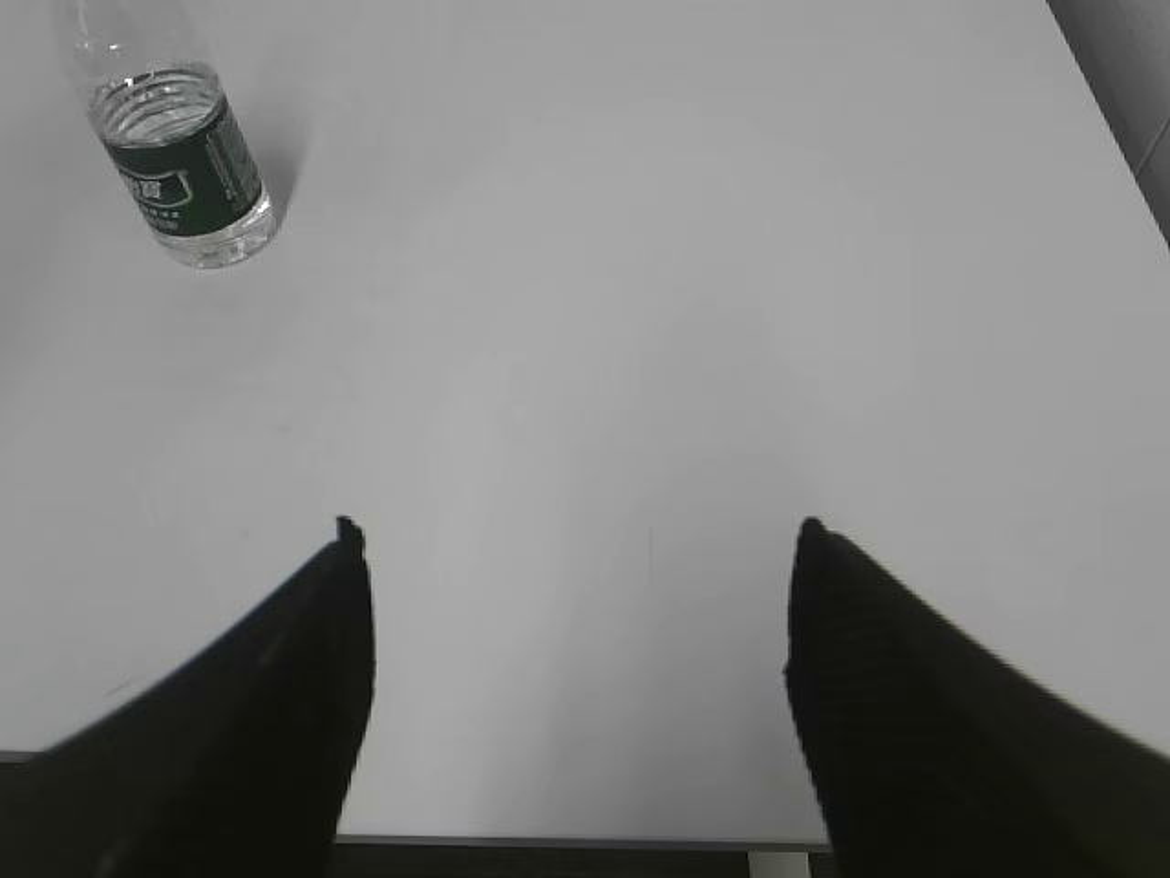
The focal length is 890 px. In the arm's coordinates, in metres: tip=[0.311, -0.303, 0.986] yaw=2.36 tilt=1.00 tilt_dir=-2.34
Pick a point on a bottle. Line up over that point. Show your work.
Bottle: pixel (185, 163)
Where the gripper would land: (582, 830)
Offset right in the picture ≈ -0.174 m
Offset up in the picture ≈ 0.269 m
Picture right, in the arm's axes = (cos(yaw), sin(yaw)) = (cos(2.36), sin(2.36)) = (-0.710, 0.704)
Picture up, in the arm's axes = (-sin(yaw), cos(yaw)) = (-0.704, -0.710)
Move = offset right × picture right + offset up × picture up = -0.174 × (-0.710, 0.704) + 0.269 × (-0.704, -0.710) = (-0.066, -0.313) m
New position = tip + move = (0.311, -0.303) + (-0.066, -0.313) = (0.245, -0.616) m
Length of the move = √((-0.066)² + (-0.313)²) = 0.320 m
Lined up before moving (within 0.02 m)? 0.320 ≥ 0.02, so no
